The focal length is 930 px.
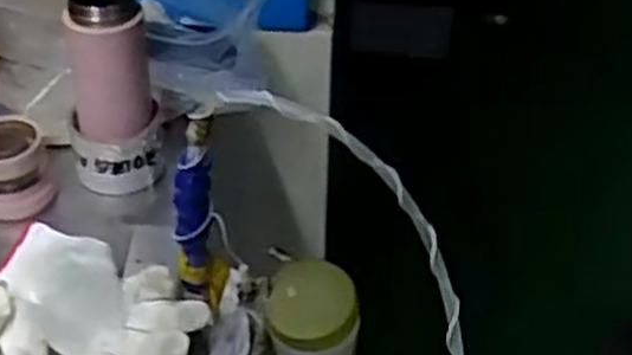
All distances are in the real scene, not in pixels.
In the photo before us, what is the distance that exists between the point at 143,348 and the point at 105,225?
0.619ft

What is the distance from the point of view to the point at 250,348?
750 millimetres

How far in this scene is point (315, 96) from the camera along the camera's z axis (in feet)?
3.596

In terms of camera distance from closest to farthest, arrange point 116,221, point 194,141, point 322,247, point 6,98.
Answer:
point 194,141, point 116,221, point 6,98, point 322,247

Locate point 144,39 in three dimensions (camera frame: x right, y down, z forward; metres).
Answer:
(-0.148, -0.120, 0.796)

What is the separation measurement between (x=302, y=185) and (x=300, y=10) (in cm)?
23.1

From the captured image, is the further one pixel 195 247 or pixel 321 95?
pixel 321 95

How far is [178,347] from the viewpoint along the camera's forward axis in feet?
2.128

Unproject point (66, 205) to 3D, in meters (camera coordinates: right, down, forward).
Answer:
(-0.233, 0.026, 0.854)

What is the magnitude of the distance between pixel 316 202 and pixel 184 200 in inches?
21.07

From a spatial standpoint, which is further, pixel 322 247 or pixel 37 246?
pixel 322 247

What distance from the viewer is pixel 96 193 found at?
81.6cm

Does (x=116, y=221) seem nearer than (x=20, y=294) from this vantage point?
No

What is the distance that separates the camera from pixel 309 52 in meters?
1.045

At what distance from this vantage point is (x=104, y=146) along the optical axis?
78.6cm

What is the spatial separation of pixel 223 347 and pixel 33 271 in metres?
0.163

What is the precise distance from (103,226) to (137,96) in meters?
0.130

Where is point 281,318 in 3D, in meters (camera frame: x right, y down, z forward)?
(-0.028, 0.114, 0.750)

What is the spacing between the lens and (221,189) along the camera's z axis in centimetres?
114.7

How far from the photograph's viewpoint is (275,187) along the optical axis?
114.1cm

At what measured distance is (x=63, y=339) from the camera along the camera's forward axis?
0.673 metres

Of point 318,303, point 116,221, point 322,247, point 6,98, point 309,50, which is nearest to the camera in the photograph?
point 318,303

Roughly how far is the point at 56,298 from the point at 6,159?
13.5 centimetres
